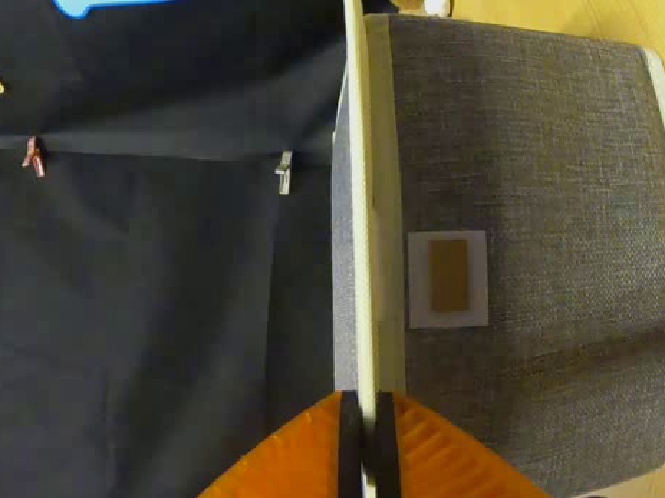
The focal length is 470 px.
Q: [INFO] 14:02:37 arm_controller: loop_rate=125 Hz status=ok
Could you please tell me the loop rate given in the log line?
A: 125 Hz
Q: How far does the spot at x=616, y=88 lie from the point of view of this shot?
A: About 7in
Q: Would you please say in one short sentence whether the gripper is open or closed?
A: The gripper looks closed or nearly closed, with its fingertips close together.
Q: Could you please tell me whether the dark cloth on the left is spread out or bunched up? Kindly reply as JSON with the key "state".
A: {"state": "spread out"}
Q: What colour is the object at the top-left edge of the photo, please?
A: Bright blue
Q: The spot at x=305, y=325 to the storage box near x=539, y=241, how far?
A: About 34in
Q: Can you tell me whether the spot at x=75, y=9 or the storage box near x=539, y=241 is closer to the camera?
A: The storage box near x=539, y=241
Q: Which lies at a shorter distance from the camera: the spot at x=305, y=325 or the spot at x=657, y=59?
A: The spot at x=657, y=59
